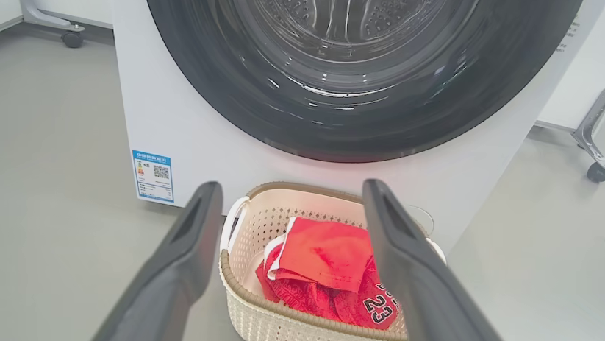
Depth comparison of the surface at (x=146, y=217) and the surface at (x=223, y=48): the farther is the surface at (x=146, y=217).
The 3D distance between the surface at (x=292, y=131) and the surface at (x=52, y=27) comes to 993 millimeters.
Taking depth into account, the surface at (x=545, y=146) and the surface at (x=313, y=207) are 943 millimeters apart.
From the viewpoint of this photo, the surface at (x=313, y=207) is 563 millimeters away.
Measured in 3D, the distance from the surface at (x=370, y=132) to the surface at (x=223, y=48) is 210 millimeters.
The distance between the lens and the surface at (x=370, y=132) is 459 millimeters.
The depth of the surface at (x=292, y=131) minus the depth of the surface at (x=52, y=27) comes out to -548 millimeters.
